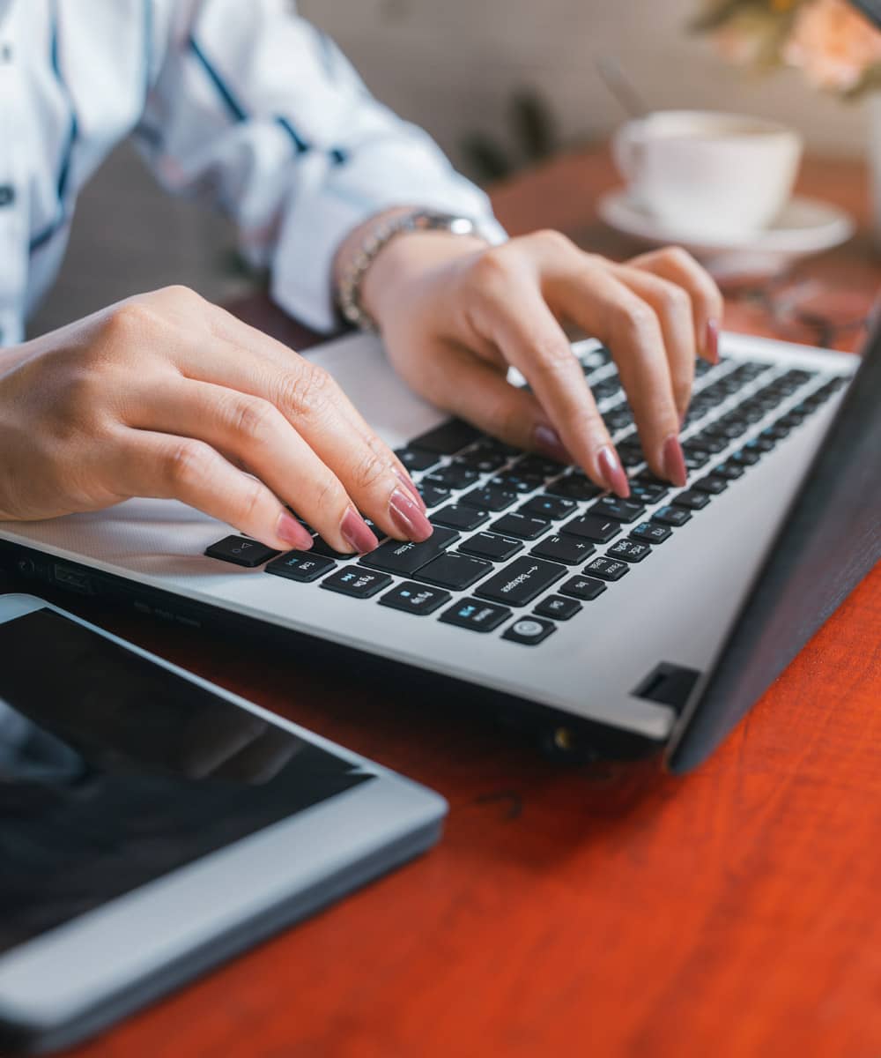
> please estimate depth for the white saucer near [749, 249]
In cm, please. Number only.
94.1
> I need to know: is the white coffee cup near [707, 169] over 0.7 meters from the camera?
yes
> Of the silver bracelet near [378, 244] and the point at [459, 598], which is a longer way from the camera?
silver bracelet near [378, 244]
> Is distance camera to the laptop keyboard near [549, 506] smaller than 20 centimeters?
no
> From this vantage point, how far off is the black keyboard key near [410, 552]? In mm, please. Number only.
556
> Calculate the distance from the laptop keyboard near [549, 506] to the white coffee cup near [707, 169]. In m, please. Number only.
0.417
